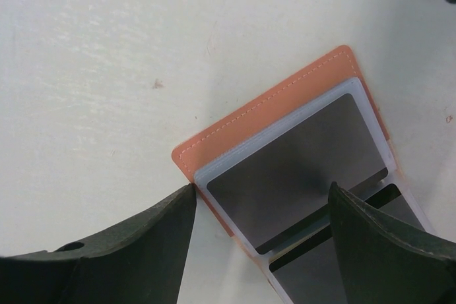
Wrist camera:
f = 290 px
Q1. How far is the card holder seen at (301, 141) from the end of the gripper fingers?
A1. 33 millimeters from the fingertips.

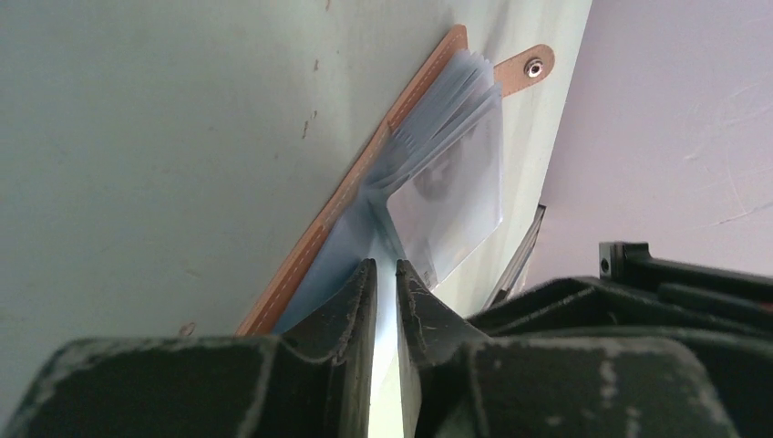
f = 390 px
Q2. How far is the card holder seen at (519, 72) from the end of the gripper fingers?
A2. 112 millimeters from the fingertips.

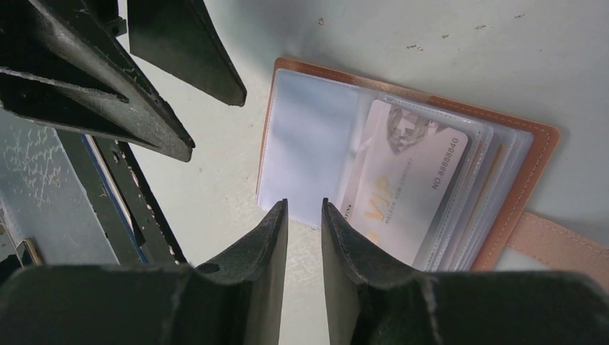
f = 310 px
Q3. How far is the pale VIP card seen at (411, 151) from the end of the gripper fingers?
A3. 58 millimeters from the fingertips.

